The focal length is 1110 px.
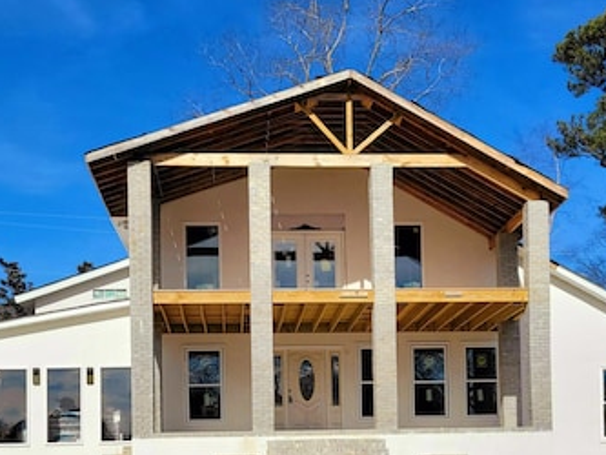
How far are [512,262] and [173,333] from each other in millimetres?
7972

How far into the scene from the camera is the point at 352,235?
84.3 ft

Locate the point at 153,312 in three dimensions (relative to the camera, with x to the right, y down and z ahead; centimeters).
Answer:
(-294, 168, 2216)

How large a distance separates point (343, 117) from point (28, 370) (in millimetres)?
10076

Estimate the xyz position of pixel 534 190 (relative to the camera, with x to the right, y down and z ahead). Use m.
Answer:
(4.71, -0.76, 22.40)

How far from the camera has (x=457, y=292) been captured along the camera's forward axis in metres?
22.0

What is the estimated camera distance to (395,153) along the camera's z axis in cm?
2331

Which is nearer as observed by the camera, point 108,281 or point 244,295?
point 244,295

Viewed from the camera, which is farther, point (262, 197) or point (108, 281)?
point (108, 281)

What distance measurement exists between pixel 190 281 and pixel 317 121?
579 centimetres

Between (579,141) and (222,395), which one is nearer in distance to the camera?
(222,395)

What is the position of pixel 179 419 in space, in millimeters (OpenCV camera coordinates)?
(-2844, 4424, 25725)

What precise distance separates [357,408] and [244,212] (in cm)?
533

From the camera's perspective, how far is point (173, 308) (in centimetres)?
2257

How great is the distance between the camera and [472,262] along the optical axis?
1020 inches

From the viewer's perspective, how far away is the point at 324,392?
26.2 meters

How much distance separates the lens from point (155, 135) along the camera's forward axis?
2134cm

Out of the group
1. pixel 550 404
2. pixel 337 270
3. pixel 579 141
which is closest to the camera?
pixel 550 404

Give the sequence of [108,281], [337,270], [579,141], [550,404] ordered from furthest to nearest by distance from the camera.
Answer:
[579,141] → [108,281] → [337,270] → [550,404]

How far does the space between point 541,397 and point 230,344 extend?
777 centimetres

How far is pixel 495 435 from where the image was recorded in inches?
822

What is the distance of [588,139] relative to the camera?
3856 centimetres

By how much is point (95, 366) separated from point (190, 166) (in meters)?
7.19
